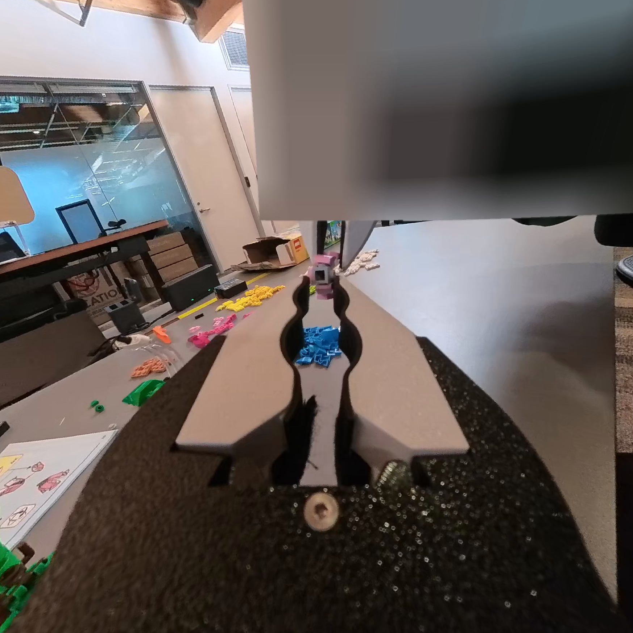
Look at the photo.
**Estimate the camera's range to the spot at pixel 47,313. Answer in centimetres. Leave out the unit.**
198

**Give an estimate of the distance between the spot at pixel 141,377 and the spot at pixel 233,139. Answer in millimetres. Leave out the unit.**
4772

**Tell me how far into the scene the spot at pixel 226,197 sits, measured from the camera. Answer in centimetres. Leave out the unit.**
432

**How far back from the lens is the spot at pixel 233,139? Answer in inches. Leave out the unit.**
166

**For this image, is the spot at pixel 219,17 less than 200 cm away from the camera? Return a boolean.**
false

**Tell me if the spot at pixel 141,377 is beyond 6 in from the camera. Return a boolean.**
true

